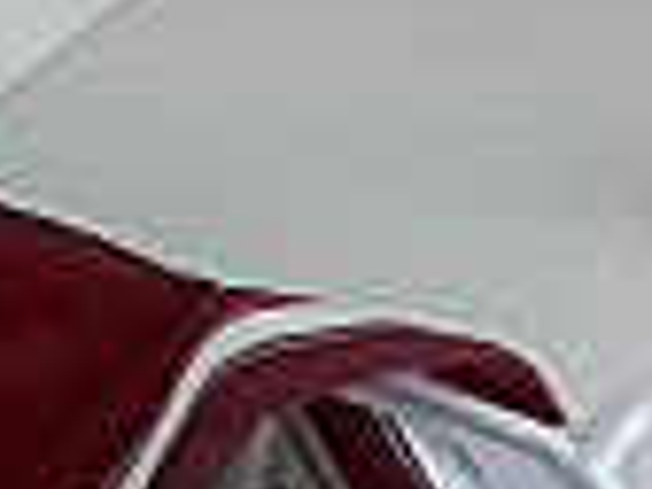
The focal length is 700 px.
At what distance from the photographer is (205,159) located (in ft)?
0.943

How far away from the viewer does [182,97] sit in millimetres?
300

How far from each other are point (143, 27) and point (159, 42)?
0.012 metres

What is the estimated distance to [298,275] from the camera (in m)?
0.263

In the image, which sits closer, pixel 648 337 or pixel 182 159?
pixel 648 337

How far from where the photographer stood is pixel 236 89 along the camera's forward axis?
0.298 m

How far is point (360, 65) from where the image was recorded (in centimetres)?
29.3

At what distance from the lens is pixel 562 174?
26.1 centimetres

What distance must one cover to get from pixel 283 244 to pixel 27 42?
14.8cm

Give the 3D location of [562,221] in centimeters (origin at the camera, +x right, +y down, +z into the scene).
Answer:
(8.8, -0.9, 25.4)

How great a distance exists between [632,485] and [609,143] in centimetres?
12.5

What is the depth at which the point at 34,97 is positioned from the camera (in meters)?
0.310

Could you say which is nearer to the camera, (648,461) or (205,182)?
(648,461)

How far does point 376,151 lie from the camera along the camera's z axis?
0.277 metres

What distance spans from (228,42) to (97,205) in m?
0.090

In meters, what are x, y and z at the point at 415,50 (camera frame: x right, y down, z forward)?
(0.038, -0.082, 0.292)

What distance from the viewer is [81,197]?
0.290 m

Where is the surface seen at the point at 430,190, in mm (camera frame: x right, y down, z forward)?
(41, -21, 267)

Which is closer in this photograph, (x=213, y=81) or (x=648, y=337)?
(x=648, y=337)

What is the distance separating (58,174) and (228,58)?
0.086 metres

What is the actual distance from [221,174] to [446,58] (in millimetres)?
105
